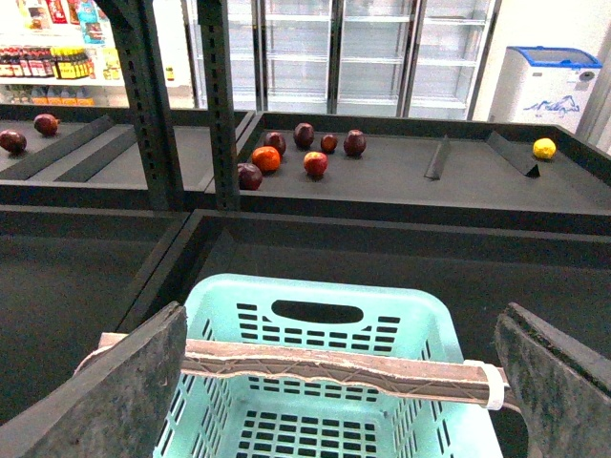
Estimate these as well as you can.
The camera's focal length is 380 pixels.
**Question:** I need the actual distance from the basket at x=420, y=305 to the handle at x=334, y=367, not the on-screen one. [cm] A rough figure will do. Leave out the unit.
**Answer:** 24

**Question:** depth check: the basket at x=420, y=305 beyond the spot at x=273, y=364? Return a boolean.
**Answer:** True

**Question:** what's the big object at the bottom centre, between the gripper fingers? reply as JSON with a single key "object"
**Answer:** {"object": "basket"}

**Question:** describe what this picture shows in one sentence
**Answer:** A mint-green shopping basket with a pinkish bar handle sits between two gripper fingers, in front of dark store shelves with a few scattered red, orange and yellow fruits and bottles in the background.

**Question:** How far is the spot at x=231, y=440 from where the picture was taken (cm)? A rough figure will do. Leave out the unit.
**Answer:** 47

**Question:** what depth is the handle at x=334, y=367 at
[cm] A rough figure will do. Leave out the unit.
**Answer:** 21

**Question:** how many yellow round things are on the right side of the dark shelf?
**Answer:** There is one yellow round thing on the right side of the shelf.

